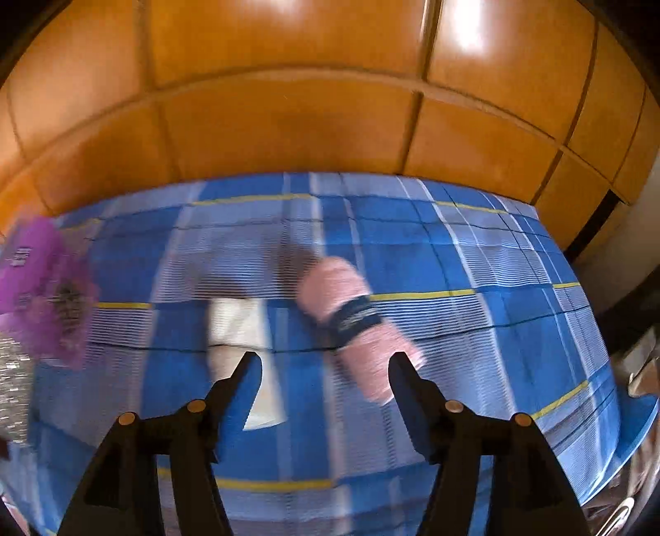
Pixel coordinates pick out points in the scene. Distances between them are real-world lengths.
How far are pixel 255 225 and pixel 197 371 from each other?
0.551 feet

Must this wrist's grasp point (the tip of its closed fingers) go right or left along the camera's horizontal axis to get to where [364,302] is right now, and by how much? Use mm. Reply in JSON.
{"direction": "right", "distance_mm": 27}

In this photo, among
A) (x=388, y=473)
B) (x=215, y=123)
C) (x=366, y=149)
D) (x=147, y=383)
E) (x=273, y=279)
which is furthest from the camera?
(x=366, y=149)

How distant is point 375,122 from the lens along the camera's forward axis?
31.7cm

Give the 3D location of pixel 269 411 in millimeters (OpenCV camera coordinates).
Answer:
(-39, 89, 163)

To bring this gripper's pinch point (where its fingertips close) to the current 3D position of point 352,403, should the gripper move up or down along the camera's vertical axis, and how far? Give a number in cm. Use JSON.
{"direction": "down", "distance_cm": 5.1}

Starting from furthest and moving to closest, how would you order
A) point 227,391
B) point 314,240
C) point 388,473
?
1. point 314,240
2. point 388,473
3. point 227,391

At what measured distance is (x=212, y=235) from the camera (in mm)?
262

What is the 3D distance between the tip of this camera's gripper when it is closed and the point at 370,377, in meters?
0.050

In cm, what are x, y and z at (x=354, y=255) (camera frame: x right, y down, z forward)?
(3.0, -3.2, 25.6)

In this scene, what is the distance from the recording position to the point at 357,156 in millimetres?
364

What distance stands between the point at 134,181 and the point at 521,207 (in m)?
0.728

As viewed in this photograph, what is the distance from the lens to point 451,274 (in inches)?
9.92

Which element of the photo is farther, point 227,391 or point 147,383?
point 147,383

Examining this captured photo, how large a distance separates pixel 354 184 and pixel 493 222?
0.220 metres

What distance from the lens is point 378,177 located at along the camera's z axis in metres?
0.345

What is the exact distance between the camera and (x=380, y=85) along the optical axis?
0.272m

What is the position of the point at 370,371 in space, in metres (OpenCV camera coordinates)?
(0.030, 0.057, 0.162)

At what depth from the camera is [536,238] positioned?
1.026 ft

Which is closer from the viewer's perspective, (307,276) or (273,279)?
(307,276)

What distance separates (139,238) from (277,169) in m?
0.233

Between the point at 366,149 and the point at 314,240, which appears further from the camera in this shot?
the point at 366,149

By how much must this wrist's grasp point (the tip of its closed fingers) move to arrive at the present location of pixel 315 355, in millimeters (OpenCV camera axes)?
(-9, 17, 67)

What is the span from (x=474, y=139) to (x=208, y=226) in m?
0.438

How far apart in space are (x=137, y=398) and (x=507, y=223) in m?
0.519

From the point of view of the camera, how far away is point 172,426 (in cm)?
6.0

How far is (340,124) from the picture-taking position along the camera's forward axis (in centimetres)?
31.9
